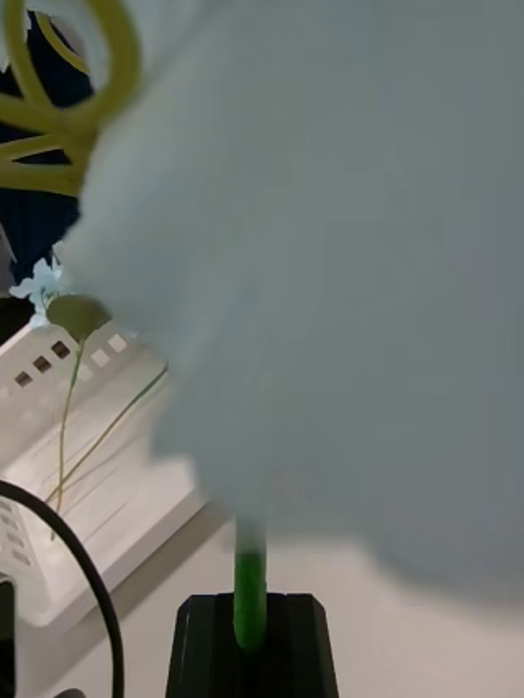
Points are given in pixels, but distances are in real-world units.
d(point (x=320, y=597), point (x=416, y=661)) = 79 mm
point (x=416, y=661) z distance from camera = 420 mm
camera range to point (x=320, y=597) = 474 mm
